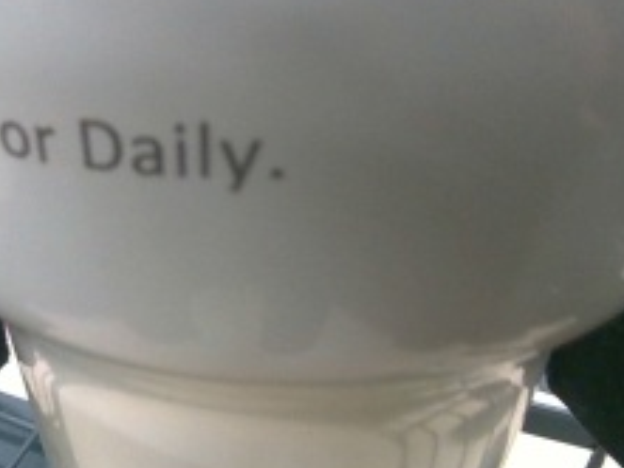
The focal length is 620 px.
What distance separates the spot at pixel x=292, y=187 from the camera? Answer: Roughly 1.5 inches.
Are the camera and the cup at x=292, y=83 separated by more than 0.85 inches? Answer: Yep.
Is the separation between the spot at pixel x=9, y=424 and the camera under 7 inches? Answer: Nope.
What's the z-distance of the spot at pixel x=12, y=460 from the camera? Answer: Roughly 8.3 inches.
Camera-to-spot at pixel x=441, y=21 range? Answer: Roughly 1.4 inches.
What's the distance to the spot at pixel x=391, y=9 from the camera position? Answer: Roughly 1.3 inches.
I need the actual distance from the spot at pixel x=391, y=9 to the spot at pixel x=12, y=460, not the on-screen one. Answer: Roughly 9.1 inches.
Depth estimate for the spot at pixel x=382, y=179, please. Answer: Roughly 1.5 inches.
